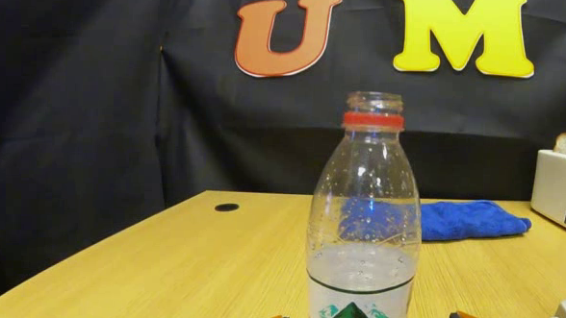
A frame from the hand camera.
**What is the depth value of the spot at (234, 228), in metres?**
Around 0.507 metres.

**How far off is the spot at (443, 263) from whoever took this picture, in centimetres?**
The depth is 31.6 centimetres.

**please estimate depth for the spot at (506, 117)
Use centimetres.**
Somewhere near 52.8 centimetres.

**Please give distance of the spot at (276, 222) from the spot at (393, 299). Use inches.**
Around 16.4 inches, point to point.

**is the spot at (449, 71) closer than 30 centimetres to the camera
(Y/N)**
N

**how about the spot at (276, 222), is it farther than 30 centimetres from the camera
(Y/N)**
Y

